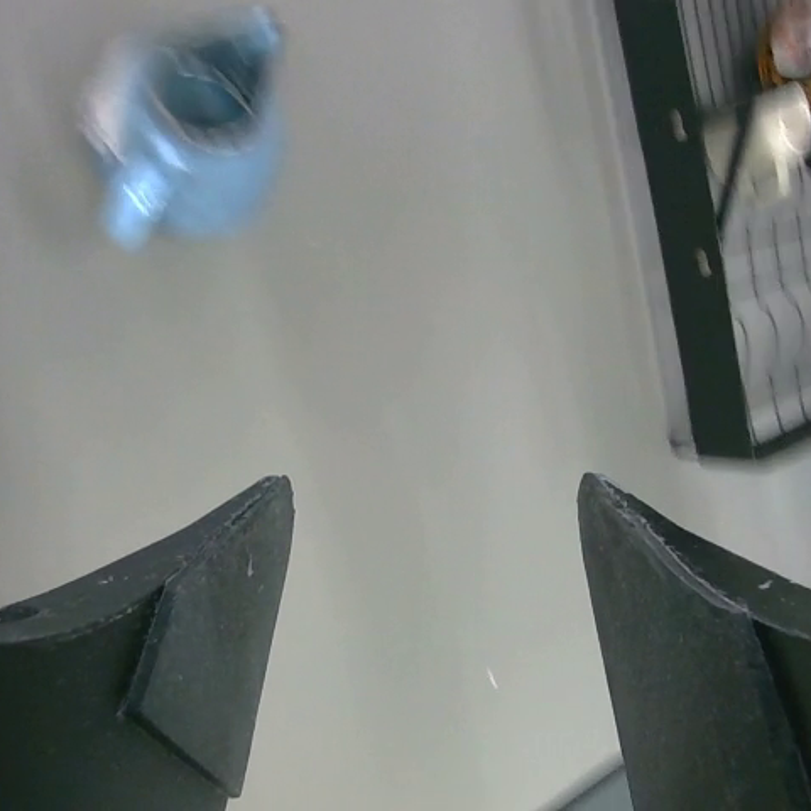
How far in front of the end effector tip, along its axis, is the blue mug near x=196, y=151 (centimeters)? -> About 18 centimeters.
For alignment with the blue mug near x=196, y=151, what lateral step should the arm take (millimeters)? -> For the blue mug near x=196, y=151: 101 millimeters left.
